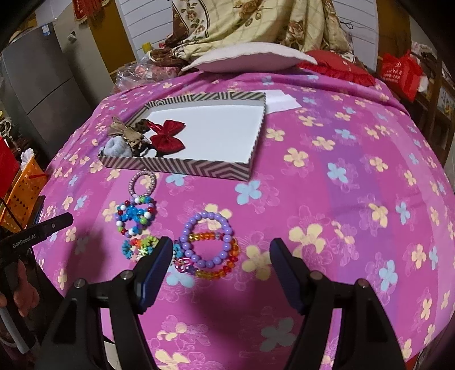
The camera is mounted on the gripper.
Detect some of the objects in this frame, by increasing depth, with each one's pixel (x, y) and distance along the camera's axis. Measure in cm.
purple bead bracelet: [196, 259], 18.3 cm
orange bead bracelet: [184, 264], 18.6 cm
colorful bead bracelet: [143, 246], 20.0 cm
striped box lid: [236, 171], 22.9 cm
colorful bead bracelet: [127, 211], 23.5 cm
colorful bead bracelet: [150, 189], 26.2 cm
light blue scrunchie: [116, 146], 29.1 cm
red bow: [164, 142], 30.4 cm
white pillow: [252, 57], 40.7 cm

